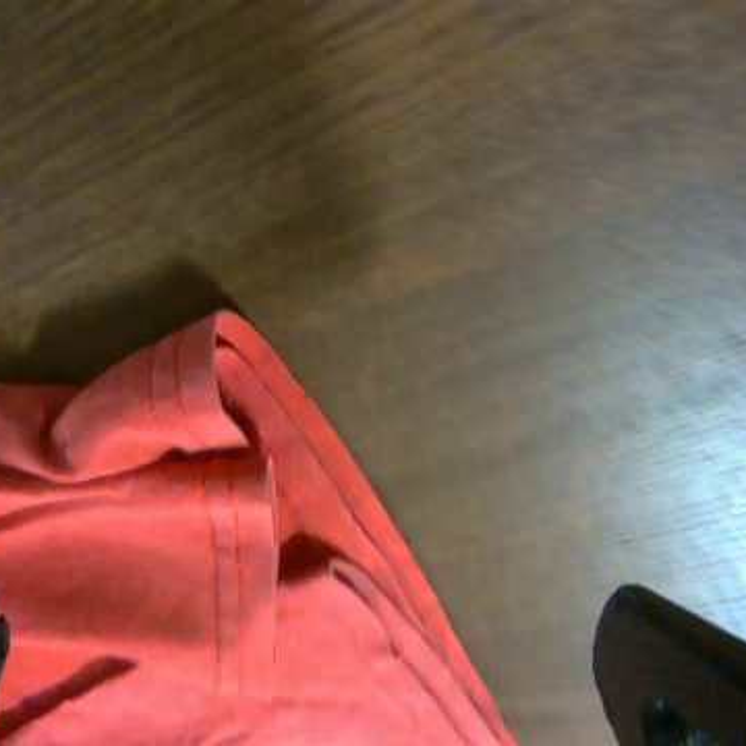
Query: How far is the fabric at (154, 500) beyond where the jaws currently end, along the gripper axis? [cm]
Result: 6 centimetres
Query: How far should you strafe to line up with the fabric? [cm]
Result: Left: 3 centimetres
